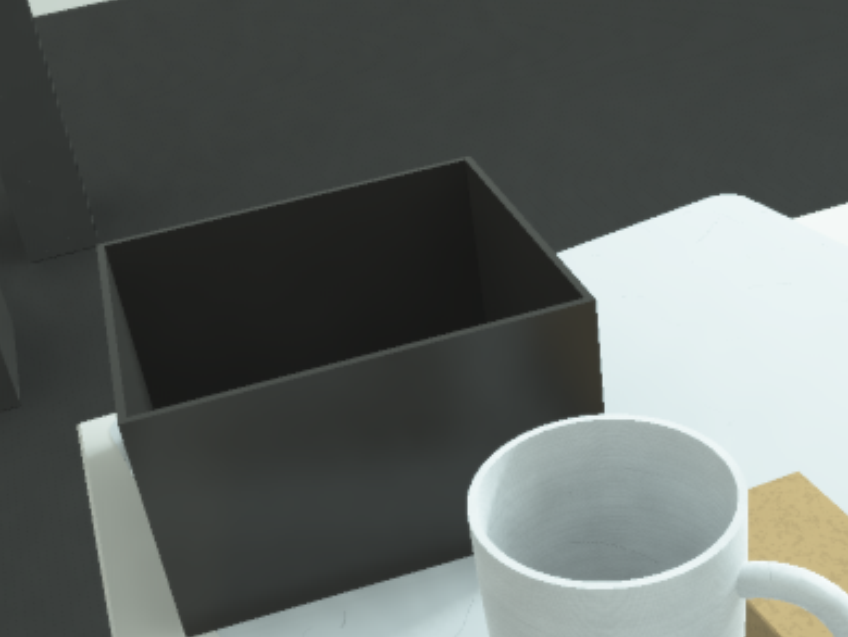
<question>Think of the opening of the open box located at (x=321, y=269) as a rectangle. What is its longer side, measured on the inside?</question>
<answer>167 millimetres</answer>
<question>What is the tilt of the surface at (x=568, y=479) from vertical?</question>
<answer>1 degree</answer>
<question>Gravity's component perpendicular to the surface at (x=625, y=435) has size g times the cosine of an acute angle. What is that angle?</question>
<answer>90 degrees</answer>
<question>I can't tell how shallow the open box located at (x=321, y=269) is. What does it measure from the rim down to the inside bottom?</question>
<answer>96 millimetres</answer>
